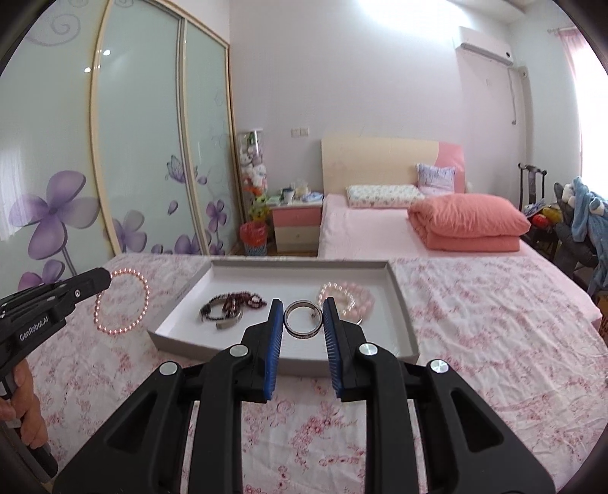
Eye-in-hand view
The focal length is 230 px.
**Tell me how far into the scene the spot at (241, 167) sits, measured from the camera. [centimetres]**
about 210.2 cm

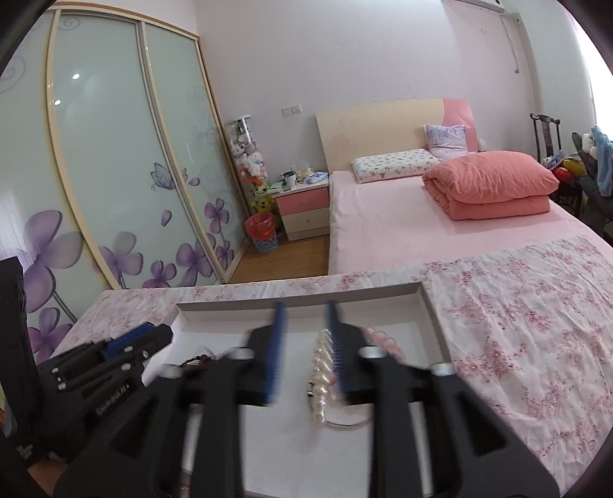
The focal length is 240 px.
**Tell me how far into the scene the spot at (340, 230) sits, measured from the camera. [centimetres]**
about 111.7 cm

